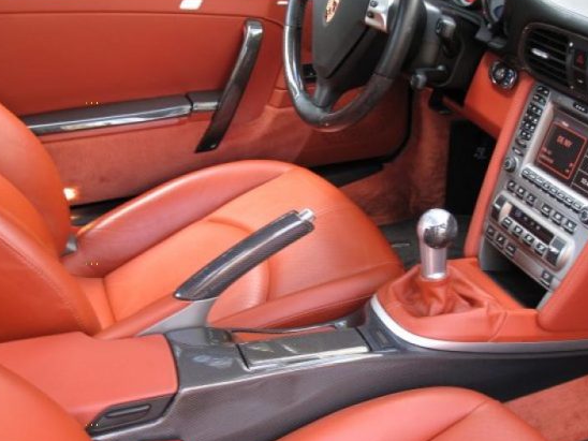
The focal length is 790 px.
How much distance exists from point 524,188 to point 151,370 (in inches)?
28.5

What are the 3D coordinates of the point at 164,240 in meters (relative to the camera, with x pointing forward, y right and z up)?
(1.58, -0.26, -0.04)

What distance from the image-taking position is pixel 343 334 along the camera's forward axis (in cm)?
122

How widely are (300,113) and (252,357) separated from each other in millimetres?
632

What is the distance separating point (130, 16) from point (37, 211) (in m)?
0.67

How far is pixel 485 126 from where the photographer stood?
1.59m

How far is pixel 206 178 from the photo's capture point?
1.65m

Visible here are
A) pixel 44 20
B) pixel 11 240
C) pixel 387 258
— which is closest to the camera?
pixel 11 240

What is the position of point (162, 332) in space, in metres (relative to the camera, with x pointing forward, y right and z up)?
(1.18, -0.20, -0.17)

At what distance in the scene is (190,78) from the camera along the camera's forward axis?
1.98 m

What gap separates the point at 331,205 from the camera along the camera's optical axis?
156 centimetres

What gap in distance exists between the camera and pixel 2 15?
1.74 m

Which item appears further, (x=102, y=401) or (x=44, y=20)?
(x=44, y=20)

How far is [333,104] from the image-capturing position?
162 centimetres

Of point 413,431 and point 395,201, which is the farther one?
point 395,201

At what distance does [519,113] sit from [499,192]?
0.15 m

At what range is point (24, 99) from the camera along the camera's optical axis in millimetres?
1841

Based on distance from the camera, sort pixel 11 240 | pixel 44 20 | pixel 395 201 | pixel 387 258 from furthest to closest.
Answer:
pixel 395 201 → pixel 44 20 → pixel 387 258 → pixel 11 240

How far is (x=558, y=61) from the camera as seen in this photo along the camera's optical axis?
4.17 feet

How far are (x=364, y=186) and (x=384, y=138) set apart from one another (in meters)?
0.14

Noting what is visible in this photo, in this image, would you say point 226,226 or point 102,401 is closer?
point 102,401

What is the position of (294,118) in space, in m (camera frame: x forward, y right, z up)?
(2.07, 0.00, 0.27)

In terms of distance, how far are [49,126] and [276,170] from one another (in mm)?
579
